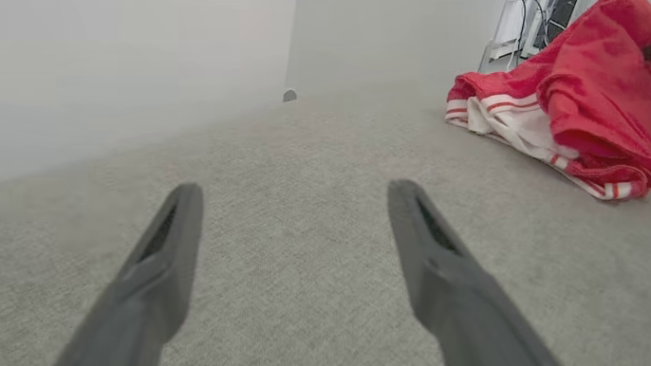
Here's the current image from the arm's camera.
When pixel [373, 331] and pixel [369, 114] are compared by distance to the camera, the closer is pixel [373, 331].
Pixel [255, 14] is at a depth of 579 mm.
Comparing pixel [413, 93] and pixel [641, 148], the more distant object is pixel [413, 93].
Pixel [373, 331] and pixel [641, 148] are 295 mm apart.
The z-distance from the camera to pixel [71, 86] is 426 mm.
